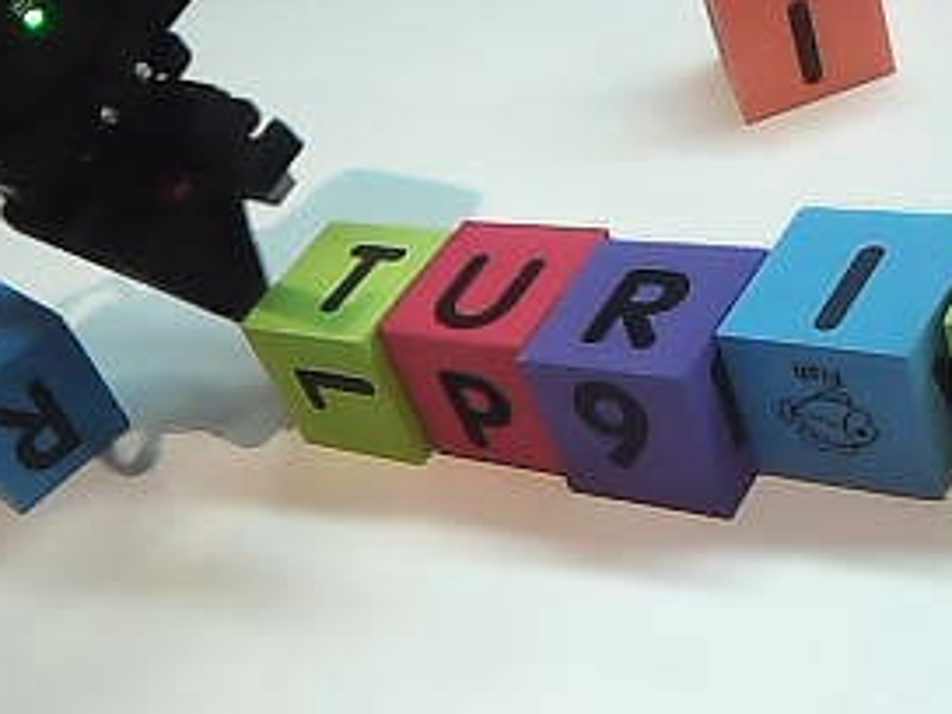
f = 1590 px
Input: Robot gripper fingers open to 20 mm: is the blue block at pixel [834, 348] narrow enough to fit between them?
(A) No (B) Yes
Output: A
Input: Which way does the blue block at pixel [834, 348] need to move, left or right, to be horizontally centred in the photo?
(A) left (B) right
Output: A
